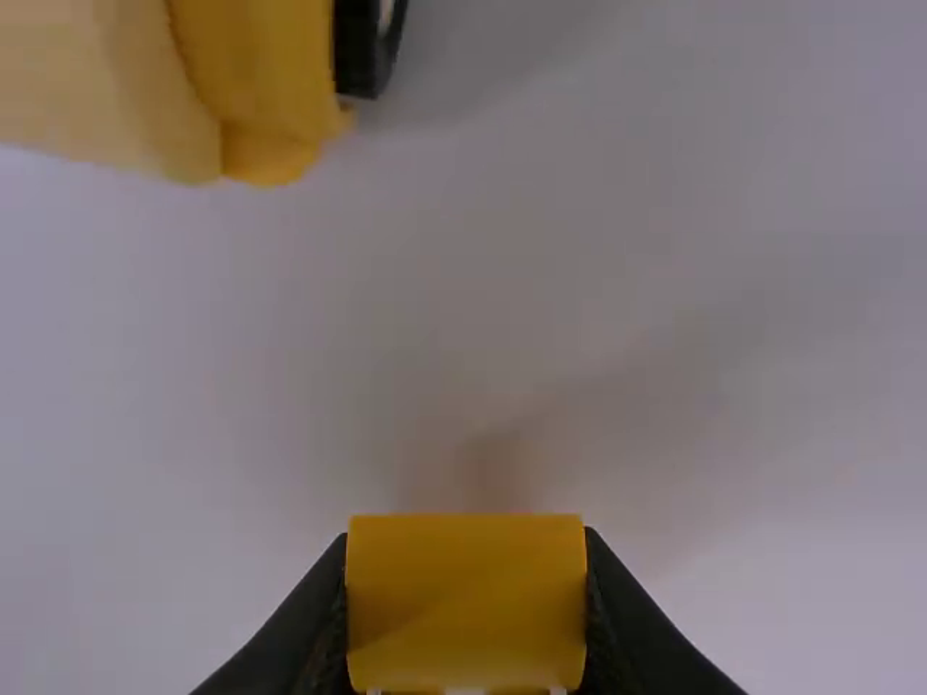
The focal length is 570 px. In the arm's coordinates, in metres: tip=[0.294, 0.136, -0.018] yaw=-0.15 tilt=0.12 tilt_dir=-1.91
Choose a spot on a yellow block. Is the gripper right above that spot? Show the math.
Yellow block: pixel (467, 594)
Where the gripper would land: (471, 475)
Error right in the picture: about 0.000 m
Error up in the picture: about 0.016 m (as if seen from straight overhead; perspective puts the point's pixel below the landing spot)
Picture right, in the arm's axes = (cos(yaw), sin(yaw)) = (cos(-0.15), sin(-0.15)) = (0.989, -0.149)
Picture up, in the arm's axes = (-sin(yaw), cos(yaw)) = (0.149, 0.989)
Move = error right * picture right + error up * picture up = 0.000 * (0.989, -0.149) + 0.016 * (0.149, 0.989) = (0.002, 0.016) m
Target = tip + move = (0.294, 0.136) + (0.002, 0.016) = (0.296, 0.152) m
Distance to move = sqrt(0.002^2 + 0.016^2) = 0.016 m
Lined up (within 0.02 m)? 0.016 < 0.02, so yes
